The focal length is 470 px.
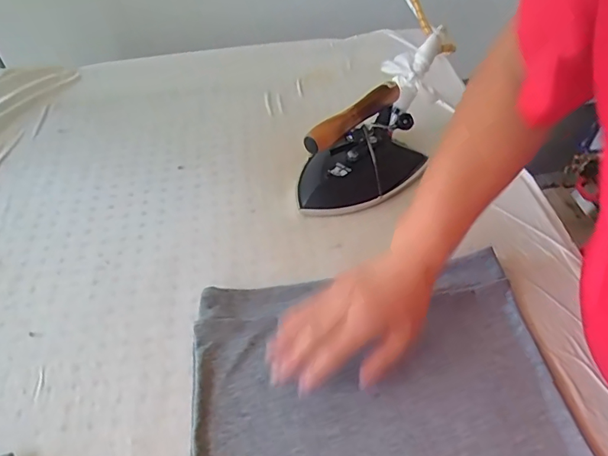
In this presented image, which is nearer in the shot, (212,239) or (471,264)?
(471,264)

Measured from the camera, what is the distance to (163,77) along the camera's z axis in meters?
0.78

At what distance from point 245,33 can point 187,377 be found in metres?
1.09

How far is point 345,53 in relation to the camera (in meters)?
0.85

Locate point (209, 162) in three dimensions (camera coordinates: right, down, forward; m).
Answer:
(-0.142, -0.099, 0.701)

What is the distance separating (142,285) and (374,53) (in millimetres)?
583

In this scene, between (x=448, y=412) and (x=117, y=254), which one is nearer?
(x=448, y=412)

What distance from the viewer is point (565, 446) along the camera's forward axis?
41.8 cm

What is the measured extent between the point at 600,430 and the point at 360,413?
8.69 inches

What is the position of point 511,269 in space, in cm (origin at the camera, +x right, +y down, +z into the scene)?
(24.5, 4.8, 55.0)

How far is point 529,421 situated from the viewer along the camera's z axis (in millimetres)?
436

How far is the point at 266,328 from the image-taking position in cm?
51.1

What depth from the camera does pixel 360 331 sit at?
439mm

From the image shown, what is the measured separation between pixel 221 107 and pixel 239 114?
0.03 m

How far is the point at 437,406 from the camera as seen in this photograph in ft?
1.48

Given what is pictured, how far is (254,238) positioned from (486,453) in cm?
34.9

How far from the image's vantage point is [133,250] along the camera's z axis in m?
0.60

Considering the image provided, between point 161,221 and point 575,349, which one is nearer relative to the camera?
point 575,349

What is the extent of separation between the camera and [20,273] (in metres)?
0.57

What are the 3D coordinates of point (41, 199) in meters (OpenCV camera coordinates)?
(-0.372, -0.041, 0.659)

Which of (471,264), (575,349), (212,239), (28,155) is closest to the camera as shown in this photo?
(575,349)

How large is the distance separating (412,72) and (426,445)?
0.48 metres

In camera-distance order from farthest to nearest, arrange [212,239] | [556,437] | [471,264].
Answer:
[212,239] > [471,264] > [556,437]
